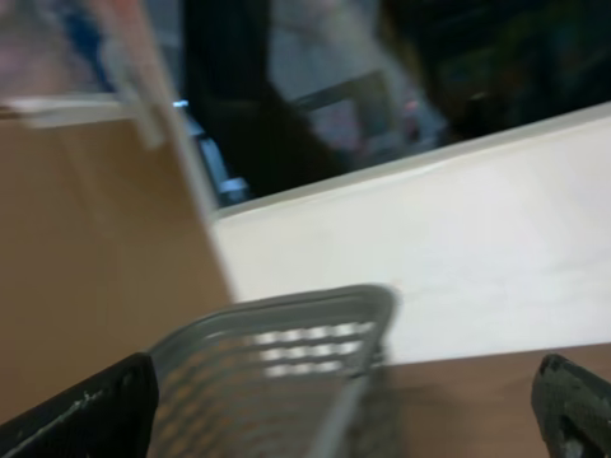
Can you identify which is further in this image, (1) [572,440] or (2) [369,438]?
(2) [369,438]

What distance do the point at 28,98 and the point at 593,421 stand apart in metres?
0.68

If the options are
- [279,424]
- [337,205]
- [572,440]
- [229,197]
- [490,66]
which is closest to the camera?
[572,440]

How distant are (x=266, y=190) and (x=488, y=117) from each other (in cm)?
41.1

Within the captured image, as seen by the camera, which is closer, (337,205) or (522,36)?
(522,36)

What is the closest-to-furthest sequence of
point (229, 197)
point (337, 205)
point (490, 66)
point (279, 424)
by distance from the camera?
point (279, 424), point (490, 66), point (337, 205), point (229, 197)

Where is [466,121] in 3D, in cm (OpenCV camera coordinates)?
(25.8, -17.3, 64.0)

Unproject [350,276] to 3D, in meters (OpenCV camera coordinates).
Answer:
(0.084, 0.087, 0.756)

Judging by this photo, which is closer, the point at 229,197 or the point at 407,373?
the point at 407,373

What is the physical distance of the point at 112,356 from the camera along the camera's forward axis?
1.922 feet

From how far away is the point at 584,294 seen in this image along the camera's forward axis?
611mm

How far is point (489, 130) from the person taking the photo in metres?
0.63

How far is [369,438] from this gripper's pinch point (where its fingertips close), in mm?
283

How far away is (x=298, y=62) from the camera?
0.71 meters

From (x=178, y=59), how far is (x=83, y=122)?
0.800 ft

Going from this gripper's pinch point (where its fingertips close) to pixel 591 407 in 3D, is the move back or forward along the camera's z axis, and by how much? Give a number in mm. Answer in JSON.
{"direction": "back", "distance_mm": 25}

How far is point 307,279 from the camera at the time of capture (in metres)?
0.79

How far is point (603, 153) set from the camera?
21.86 inches

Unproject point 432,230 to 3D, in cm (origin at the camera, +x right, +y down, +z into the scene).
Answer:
(21.3, 0.3, 67.8)

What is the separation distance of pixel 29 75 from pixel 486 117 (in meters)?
0.65

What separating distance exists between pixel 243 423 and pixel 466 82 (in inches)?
23.22

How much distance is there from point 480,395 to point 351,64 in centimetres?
56.7

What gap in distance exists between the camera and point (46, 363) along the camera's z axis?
51.4 cm

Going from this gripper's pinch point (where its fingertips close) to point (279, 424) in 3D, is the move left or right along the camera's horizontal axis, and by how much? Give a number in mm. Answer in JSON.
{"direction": "left", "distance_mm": 40}

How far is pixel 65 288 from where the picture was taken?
1.816ft

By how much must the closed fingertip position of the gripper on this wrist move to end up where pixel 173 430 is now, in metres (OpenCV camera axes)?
(-0.154, 0.192, 0.381)

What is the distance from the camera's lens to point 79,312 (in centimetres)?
56.1
